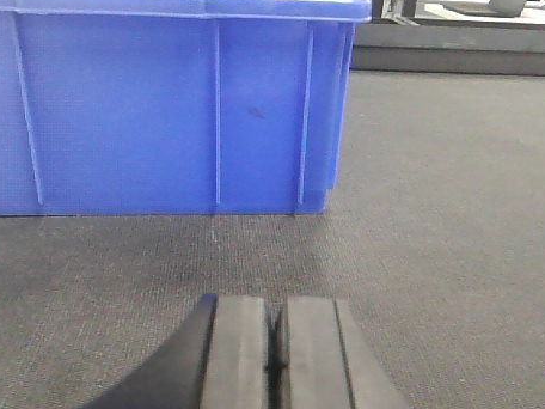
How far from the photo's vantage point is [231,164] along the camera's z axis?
0.469 meters

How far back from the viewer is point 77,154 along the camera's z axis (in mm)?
439

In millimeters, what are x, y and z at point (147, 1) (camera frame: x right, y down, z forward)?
(-81, -132, 385)

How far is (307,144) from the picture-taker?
1.548 feet

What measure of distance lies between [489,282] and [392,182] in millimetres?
183

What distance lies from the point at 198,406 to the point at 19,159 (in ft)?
1.316

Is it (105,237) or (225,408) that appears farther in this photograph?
(105,237)

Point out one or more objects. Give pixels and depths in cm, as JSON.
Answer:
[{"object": "dark grey textured conveyor belt", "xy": [490, 250], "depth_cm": 45.6}]

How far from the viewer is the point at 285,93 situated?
448 mm

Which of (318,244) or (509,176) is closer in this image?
(318,244)

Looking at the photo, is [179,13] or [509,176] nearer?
[179,13]

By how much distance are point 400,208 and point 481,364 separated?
205mm

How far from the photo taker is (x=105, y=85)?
418 millimetres

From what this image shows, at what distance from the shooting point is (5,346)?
31.8 cm

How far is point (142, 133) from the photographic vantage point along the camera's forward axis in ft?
1.441

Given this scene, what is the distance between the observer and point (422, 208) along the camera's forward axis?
0.520m

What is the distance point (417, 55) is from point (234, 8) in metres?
0.742

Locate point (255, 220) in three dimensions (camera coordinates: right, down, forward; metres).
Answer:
(-0.014, 0.013, 0.476)
